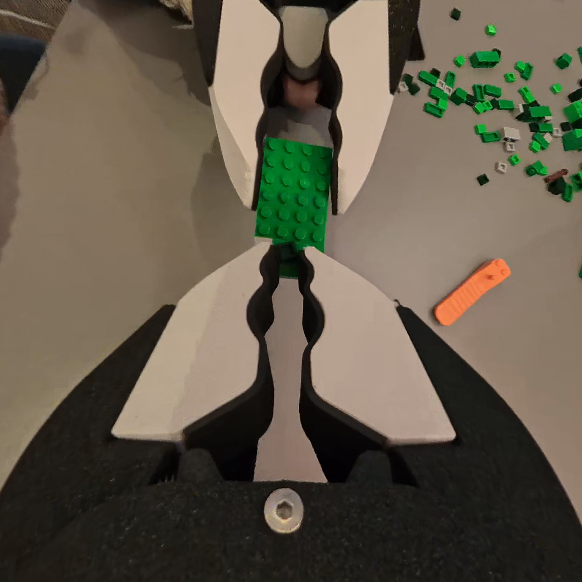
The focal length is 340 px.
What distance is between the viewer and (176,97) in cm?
22.3

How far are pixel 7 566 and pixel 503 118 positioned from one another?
388 mm

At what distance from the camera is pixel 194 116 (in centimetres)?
22.5

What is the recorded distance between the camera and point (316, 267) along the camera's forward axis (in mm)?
111

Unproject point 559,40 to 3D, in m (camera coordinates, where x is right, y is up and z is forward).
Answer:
(0.269, 0.252, 0.330)

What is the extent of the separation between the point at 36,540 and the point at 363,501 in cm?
4.8

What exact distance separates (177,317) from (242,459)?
14.7 cm

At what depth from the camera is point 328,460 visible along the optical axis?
0.715 ft

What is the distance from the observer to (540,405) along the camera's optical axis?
0.882 feet

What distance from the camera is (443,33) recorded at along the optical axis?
11.51 inches

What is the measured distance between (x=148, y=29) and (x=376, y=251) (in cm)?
22.1

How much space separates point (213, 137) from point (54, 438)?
0.210m

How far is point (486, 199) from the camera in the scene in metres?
0.281

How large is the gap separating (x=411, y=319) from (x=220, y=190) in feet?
0.560

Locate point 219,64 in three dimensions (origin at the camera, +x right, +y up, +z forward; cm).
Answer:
(-3.1, 9.9, 14.3)

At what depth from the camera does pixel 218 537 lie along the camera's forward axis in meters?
0.048

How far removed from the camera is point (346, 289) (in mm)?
102

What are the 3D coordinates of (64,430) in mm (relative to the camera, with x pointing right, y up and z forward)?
(-42, -26, 65)
